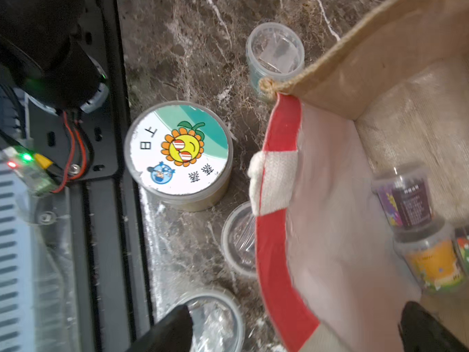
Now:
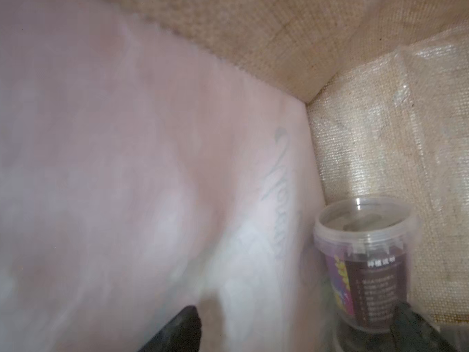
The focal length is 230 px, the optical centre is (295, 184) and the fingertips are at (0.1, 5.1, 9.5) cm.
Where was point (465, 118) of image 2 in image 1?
[447, 111]
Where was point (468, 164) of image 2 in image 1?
[454, 135]
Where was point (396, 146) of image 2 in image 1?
[410, 134]
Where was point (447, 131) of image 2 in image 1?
[439, 120]
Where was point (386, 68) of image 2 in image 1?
[397, 93]
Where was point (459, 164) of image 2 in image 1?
[449, 136]
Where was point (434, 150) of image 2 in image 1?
[433, 132]
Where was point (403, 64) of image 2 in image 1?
[406, 89]
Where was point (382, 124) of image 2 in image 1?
[400, 123]
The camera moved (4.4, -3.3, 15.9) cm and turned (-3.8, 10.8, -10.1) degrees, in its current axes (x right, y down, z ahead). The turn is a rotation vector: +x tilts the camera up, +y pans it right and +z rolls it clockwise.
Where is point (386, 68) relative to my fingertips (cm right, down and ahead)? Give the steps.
Match in image 1: (397, 93)
Lens distortion: small, but non-square pixels can throw off triangulation
Depth by eye ≈ 16.2 cm
Right of the camera ≈ 6.4 cm
Down from the camera ≈ -7.6 cm
Offset = (right, down, depth) - fingertips = (6.4, -7.6, 16.2) - (0.1, 5.1, 9.5) = (6.3, -12.7, 6.7) cm
Would closing now pinch that exact spot? no
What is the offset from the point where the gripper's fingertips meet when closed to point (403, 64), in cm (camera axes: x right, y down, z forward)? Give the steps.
Match in image 1: (406, 89)
Lens distortion: small, but non-square pixels can throw off triangulation
Depth by eye ≈ 15.8 cm
Right of the camera ≈ 7.5 cm
Down from the camera ≈ -7.7 cm
Offset = (right, down, depth) - fingertips = (7.5, -7.7, 15.8) - (0.1, 5.1, 9.5) = (7.4, -12.8, 6.3) cm
Would closing now pinch that exact spot? no
